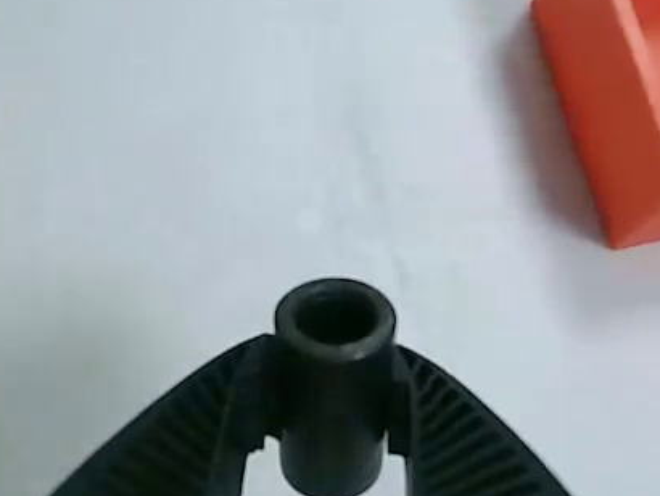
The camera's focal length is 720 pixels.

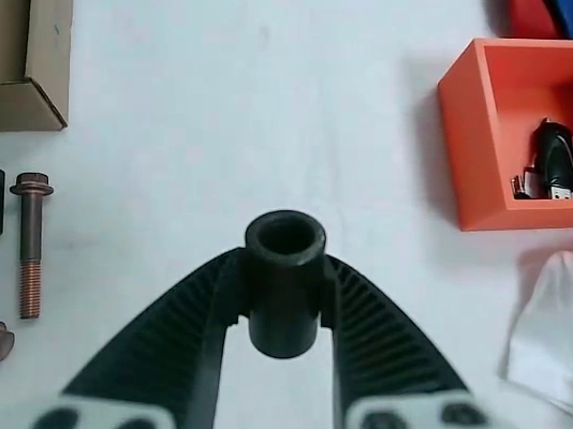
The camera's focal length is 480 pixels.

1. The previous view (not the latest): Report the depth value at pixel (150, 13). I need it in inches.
Approx. 10.3 in
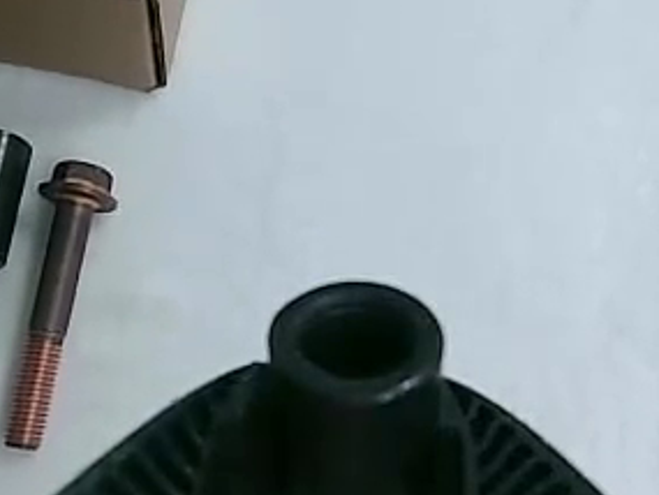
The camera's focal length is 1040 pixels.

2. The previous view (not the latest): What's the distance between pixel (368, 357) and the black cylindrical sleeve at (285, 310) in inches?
Approx. 1.5 in
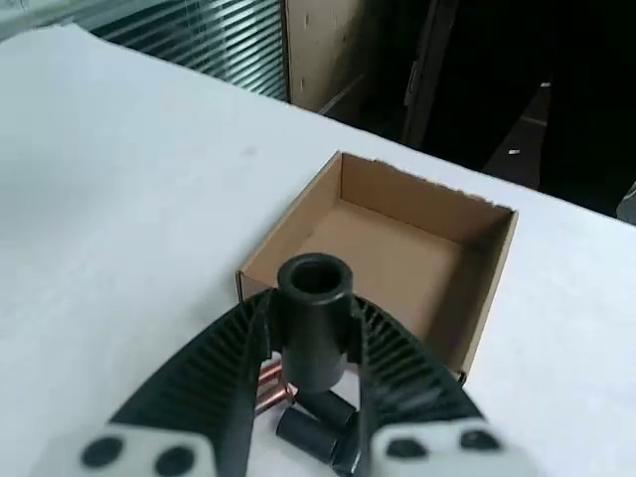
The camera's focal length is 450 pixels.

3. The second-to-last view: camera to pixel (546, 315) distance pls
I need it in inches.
Approx. 11.2 in
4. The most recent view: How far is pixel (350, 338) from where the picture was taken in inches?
Approx. 5.1 in
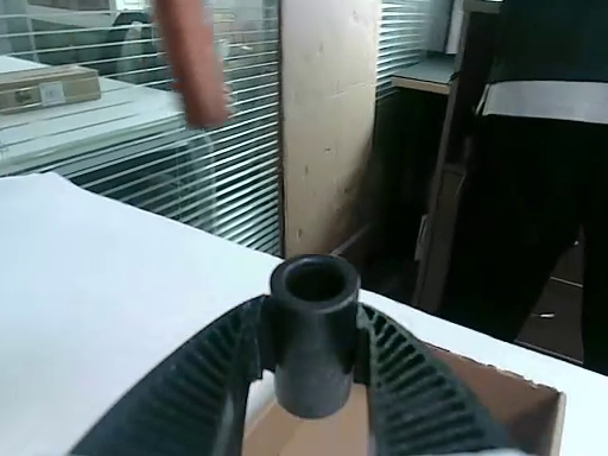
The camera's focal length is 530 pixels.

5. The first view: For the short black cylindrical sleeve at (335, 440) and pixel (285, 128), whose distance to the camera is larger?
Pixel (285, 128)
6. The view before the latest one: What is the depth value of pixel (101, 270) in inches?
Approx. 13.0 in
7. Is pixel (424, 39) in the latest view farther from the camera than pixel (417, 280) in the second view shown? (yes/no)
Yes
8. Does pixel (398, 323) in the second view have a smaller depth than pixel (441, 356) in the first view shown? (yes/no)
Yes
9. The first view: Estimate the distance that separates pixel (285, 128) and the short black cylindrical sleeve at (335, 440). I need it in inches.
Approx. 5.6 in
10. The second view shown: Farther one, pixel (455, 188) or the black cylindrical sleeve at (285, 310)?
Pixel (455, 188)
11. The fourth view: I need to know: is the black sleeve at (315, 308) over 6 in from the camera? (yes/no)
No
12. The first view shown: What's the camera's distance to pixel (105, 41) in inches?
Approx. 10.1 in
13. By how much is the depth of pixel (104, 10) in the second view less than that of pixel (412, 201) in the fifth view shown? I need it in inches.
66.4 in
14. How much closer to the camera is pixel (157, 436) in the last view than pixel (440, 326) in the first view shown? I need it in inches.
5.6 in
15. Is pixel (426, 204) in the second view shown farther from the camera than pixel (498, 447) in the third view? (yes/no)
Yes
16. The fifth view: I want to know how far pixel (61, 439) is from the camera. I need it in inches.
Approx. 13.2 in
